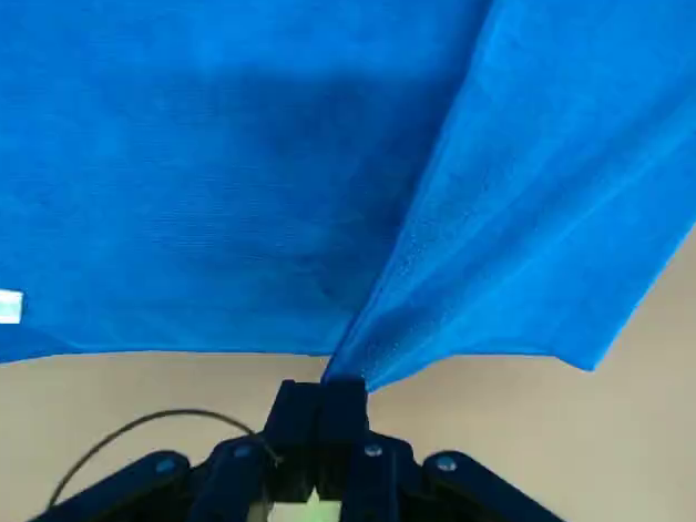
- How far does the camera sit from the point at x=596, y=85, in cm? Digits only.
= 22.8
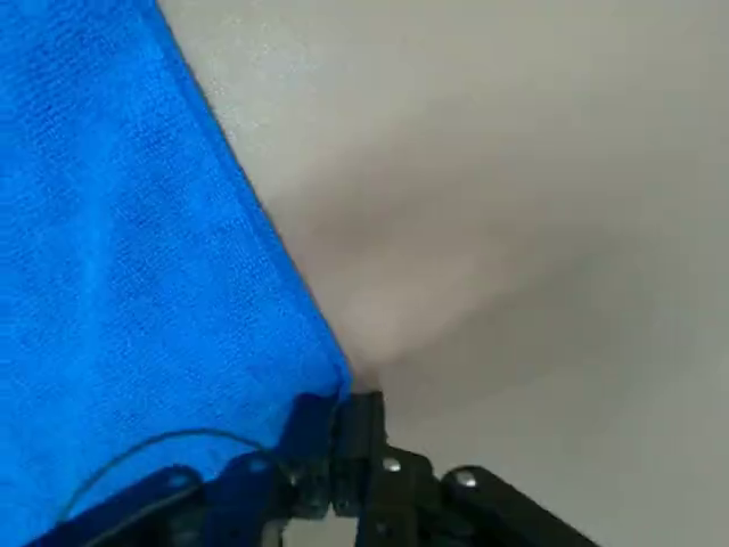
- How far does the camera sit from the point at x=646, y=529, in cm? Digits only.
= 19.1
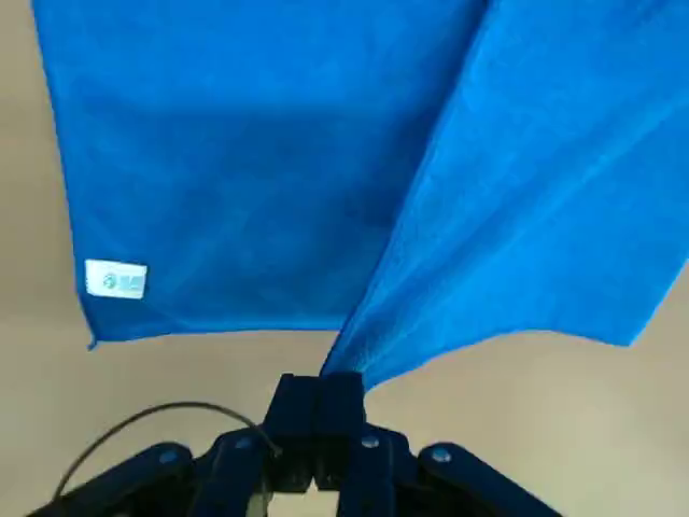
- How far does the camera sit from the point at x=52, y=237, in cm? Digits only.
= 24.6
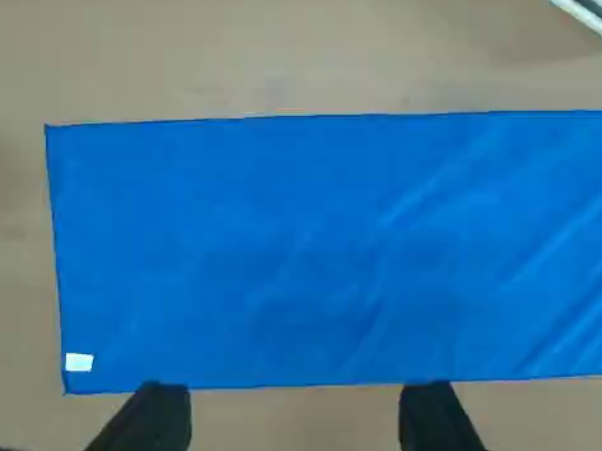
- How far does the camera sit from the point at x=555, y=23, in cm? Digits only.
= 56.6
